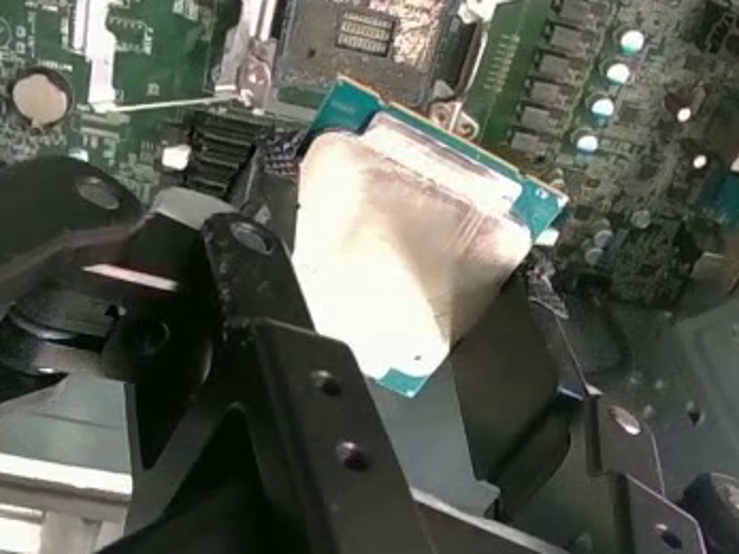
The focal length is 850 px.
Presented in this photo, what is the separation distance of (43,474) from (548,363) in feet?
0.495

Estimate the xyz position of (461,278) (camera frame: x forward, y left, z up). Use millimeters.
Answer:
(149, -16, 0)

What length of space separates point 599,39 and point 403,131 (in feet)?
0.650

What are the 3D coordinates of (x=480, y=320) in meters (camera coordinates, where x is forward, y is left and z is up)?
(0.153, -0.020, -0.008)

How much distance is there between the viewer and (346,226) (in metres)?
0.143

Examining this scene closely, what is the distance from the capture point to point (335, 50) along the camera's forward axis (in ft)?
1.004

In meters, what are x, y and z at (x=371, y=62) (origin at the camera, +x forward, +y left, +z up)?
(0.308, -0.001, 0.078)

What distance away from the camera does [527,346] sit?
13.7 centimetres

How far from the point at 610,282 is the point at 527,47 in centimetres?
11.4

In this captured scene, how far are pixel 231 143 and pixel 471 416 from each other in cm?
21.0

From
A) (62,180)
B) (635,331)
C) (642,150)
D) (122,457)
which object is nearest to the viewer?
(62,180)

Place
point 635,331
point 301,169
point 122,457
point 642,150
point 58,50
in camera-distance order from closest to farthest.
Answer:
point 301,169 → point 122,457 → point 58,50 → point 642,150 → point 635,331

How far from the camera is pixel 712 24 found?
0.305 meters

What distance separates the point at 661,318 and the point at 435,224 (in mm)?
249

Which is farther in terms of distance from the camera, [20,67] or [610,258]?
[610,258]

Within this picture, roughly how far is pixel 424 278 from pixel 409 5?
17.6 cm

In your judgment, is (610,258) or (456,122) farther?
(610,258)

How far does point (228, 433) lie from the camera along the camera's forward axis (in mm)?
90

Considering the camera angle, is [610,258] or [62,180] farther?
[610,258]

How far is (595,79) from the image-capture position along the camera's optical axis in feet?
1.039

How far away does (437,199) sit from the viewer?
14.1 centimetres

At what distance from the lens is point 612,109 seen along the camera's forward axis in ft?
1.033

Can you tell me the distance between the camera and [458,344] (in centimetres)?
15.7
